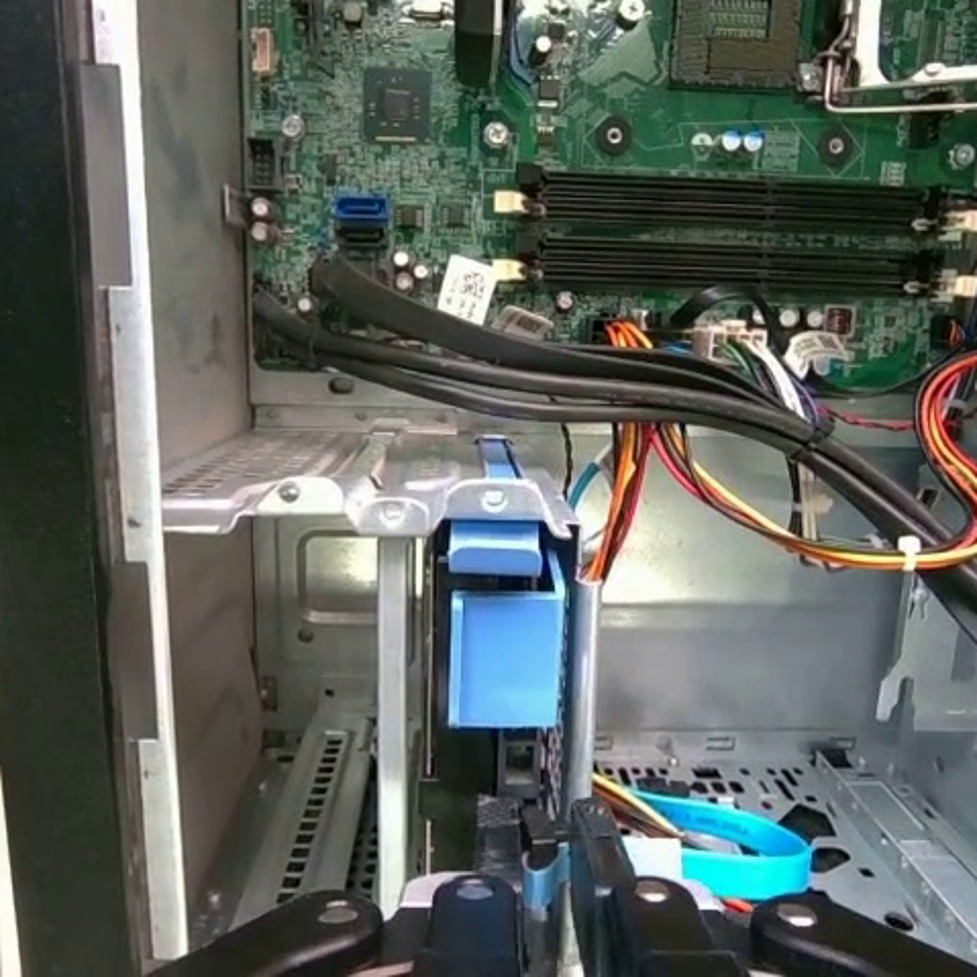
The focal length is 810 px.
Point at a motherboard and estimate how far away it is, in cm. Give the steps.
Pixel: (559, 166)
Edge pixels: (247, 192), (973, 192)
Span in the image = 973 - 247 = 726 px
Actual span ≈ 23.9 cm
Depth = focal length × actual span / span in the image = 810 × 23.9 / 726 = 26.7 cm
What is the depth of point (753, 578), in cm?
31.6
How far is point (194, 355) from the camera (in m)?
0.22
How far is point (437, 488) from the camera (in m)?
0.15
